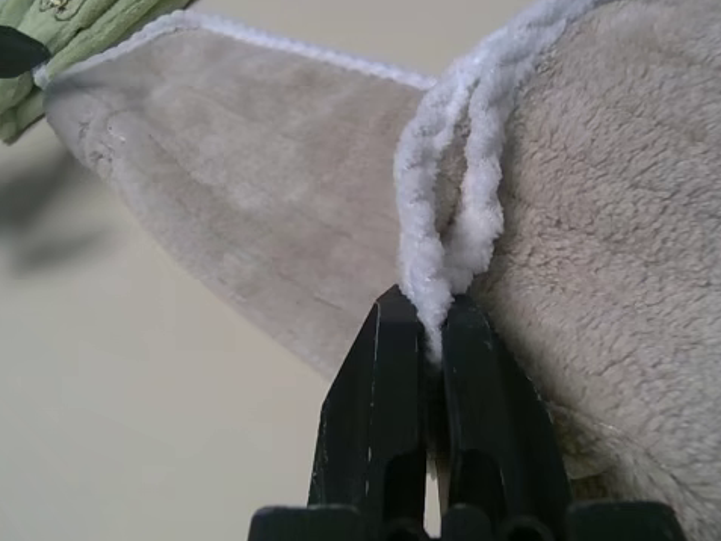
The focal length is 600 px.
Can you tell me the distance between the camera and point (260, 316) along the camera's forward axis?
200 millimetres

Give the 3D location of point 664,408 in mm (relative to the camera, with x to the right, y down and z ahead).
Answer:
(54, 24, 104)

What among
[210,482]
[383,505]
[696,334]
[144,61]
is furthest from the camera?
[144,61]

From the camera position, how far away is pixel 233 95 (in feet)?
0.844

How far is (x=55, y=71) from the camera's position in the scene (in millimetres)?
376

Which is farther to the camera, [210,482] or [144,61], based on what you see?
[144,61]

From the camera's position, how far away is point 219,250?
0.216m

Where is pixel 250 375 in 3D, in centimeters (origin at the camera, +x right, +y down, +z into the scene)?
(-3.7, 3.5, 20.2)

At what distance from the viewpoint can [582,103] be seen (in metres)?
0.130

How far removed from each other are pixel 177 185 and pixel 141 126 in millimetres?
48

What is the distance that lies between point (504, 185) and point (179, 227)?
0.459ft

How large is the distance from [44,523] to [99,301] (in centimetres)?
9.2

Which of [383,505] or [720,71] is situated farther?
[720,71]

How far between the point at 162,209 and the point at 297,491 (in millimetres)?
124

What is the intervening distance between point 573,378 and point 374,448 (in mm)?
52

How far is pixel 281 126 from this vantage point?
23.7 centimetres

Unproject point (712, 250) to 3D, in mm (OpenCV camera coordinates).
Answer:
(68, -4, 114)

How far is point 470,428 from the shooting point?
83 millimetres

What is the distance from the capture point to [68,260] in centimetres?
28.4

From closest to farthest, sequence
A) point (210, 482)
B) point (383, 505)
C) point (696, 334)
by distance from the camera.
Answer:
1. point (383, 505)
2. point (696, 334)
3. point (210, 482)

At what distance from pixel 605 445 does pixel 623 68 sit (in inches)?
3.18

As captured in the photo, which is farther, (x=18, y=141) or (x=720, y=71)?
(x=18, y=141)

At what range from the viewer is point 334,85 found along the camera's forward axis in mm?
238
